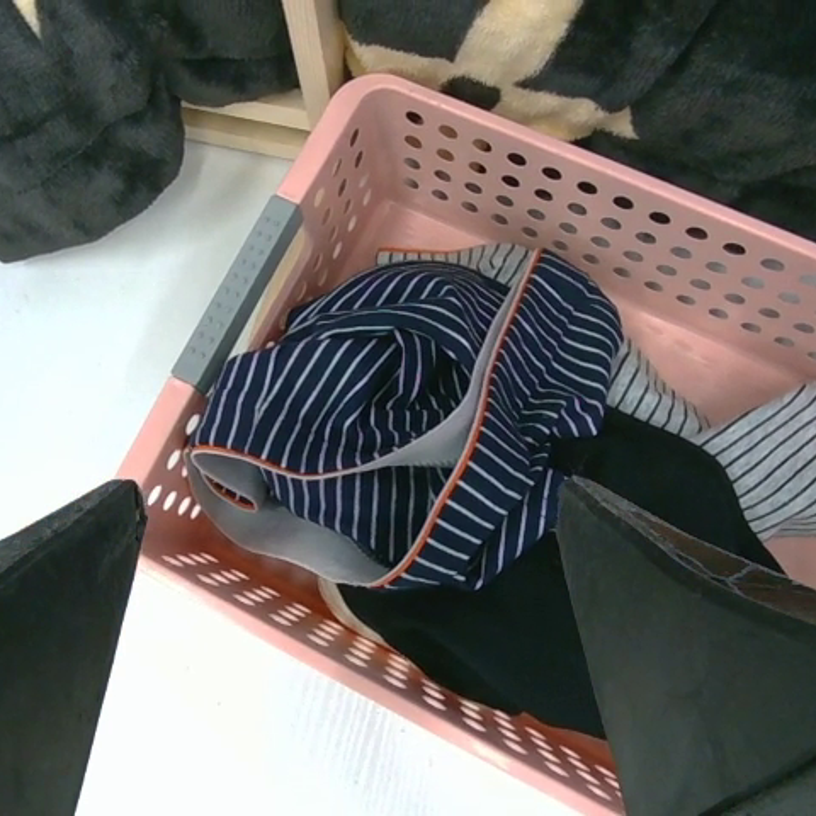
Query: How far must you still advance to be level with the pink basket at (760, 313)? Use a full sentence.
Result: Along the gripper's pointing direction, the pink basket at (760, 313) lies ahead of the fingertips by 13.9cm.
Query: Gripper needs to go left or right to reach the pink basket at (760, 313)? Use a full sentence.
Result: Relative to my fingers, the pink basket at (760, 313) is on my right.
